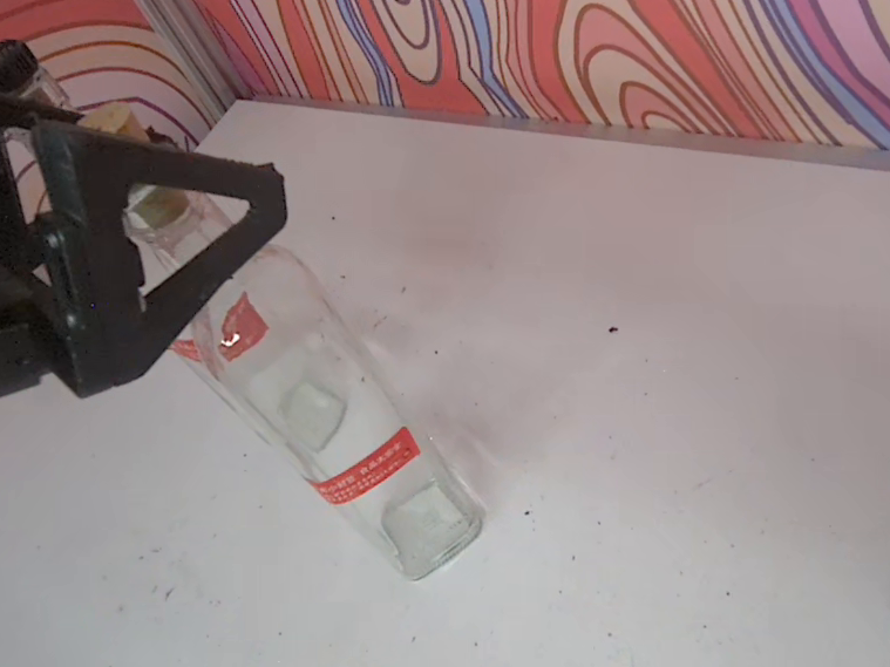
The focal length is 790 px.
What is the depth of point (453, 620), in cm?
43.1
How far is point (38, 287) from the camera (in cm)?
22.8
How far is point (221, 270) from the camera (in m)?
0.25
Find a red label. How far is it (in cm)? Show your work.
Position in the image: (395, 453)
Opposite edges: (324, 498), (415, 441)
Apparent size = sqrt((415 - 324)**2 + (498 - 441)**2) = 107 px
True size ~ 5.0 cm
Distance from the camera = focal length * true size / apparent size = 790 * 5.0 / 107 = 36.9 cm
